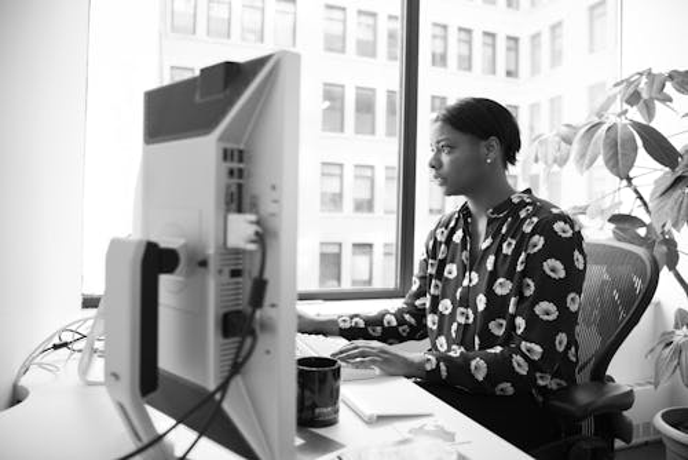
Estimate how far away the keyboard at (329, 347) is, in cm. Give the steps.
Endpoints: (297, 334), (377, 377)
Physical size ≈ 20.3 cm
Size in pixels = √((377 − 297)² + (377 − 334)²) = 91 px
Focal length ≈ 540 px
Distance from the camera = focal length × physical size ÷ size in pixels = 540 × 20.3 ÷ 91 = 120.5 cm
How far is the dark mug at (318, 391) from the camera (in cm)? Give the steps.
Endpoints: (318, 356), (318, 428)
Physical size ≈ 10.3 cm
Size in pixels = 428 − 356 = 72 px
Distance from the camera = focal length × physical size ÷ size in pixels = 540 × 10.3 ÷ 72 = 77.2 cm
